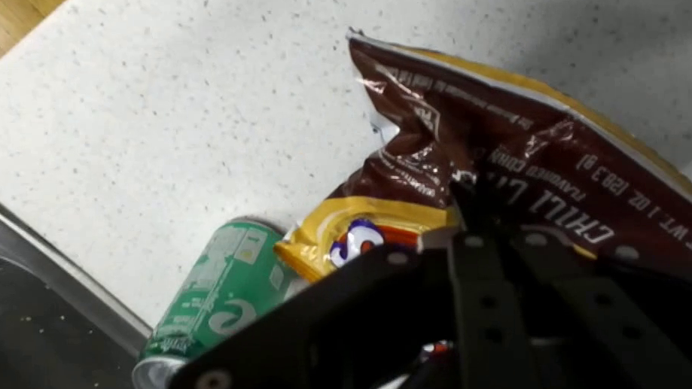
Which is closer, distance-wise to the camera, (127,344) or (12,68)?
(12,68)

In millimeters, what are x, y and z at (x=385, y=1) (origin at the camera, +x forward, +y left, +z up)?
(248, -18, 89)

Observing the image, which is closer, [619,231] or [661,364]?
[661,364]

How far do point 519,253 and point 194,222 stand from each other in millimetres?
276

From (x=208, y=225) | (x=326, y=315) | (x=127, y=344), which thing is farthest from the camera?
(x=127, y=344)

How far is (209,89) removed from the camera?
0.299 m

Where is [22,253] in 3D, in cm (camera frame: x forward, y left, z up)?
(42.7, 24.0, -4.3)

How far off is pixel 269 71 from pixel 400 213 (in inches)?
5.87

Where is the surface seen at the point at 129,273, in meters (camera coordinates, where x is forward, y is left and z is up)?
(0.411, 0.156, -0.057)

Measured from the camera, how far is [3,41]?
5.175 ft

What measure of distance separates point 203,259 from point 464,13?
0.200 m

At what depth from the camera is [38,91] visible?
1.084 feet

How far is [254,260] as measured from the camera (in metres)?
0.321

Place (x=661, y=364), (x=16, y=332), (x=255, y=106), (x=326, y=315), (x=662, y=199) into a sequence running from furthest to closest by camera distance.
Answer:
1. (x=16, y=332)
2. (x=255, y=106)
3. (x=662, y=199)
4. (x=326, y=315)
5. (x=661, y=364)

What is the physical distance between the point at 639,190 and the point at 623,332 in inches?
2.83

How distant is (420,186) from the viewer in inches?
6.35

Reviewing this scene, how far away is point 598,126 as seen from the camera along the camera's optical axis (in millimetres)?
145

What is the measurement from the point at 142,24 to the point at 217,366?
0.789 ft

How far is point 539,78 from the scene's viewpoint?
0.253 m

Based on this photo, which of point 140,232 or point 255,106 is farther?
point 140,232

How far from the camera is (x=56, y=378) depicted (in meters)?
0.707

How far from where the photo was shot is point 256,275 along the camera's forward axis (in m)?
0.316
